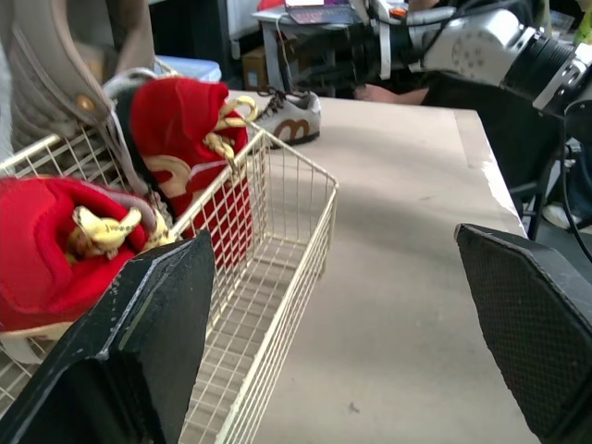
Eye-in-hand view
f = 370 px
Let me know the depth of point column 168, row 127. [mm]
221 millimetres

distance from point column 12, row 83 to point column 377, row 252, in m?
0.325 metres

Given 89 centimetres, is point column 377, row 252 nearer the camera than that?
yes

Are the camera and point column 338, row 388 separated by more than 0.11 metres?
yes

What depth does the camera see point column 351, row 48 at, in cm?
37.6 centimetres

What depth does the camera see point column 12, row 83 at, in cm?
19.9 centimetres

